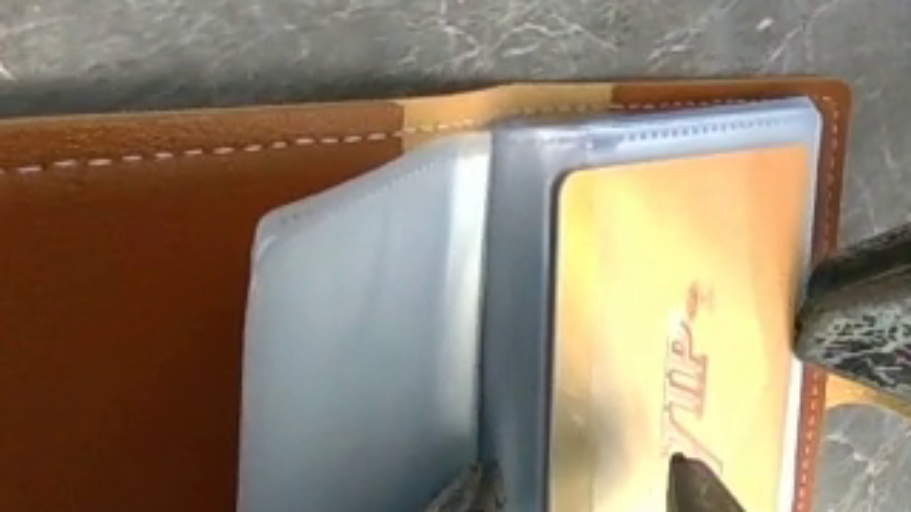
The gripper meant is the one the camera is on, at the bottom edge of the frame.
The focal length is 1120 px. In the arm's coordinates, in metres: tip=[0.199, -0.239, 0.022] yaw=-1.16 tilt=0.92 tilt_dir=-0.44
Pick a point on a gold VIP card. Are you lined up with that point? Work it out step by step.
Gold VIP card: pixel (664, 371)
Where the gripper would land, going straight down: (574, 489)
Offset right in the picture ≈ 0.019 m
Offset up in the picture ≈ 0.013 m
Picture right, in the arm's axes = (cos(yaw), sin(yaw)) = (cos(-1.16), sin(-1.16)) = (0.399, -0.917)
Picture up, in the arm's axes = (-sin(yaw), cos(yaw)) = (0.917, 0.399)
Move = offset right × picture right + offset up × picture up = 0.019 × (0.399, -0.917) + 0.013 × (0.917, 0.399) = (0.020, -0.012) m
Goal = tip + move = (0.199, -0.239) + (0.020, -0.012) = (0.219, -0.251) m
Length of the move = √(0.020² + (-0.012)²) = 0.023 m
Lined up (within 0.02 m)? 0.023 ≥ 0.02, so no
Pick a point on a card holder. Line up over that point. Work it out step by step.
Card holder: pixel (41, 399)
Where the gripper would land, going straight down: (574, 489)
Offset right in the picture ≈ -0.061 m
Offset up in the picture ≈ 0.026 m
Picture right, in the arm's axes = (cos(yaw), sin(yaw)) = (cos(-1.16), sin(-1.16)) = (0.399, -0.917)
Picture up, in the arm's axes = (-sin(yaw), cos(yaw)) = (0.917, 0.399)
Move = offset right × picture right + offset up × picture up = -0.061 × (0.399, -0.917) + 0.026 × (0.917, 0.399) = (0.000, 0.066) m
Goal = tip + move = (0.199, -0.239) + (0.000, 0.066) = (0.199, -0.173) m
Length of the move = √(0.000² + 0.066²) = 0.066 m
Already lined up (within 0.02 m)? 0.066 ≥ 0.02, so no
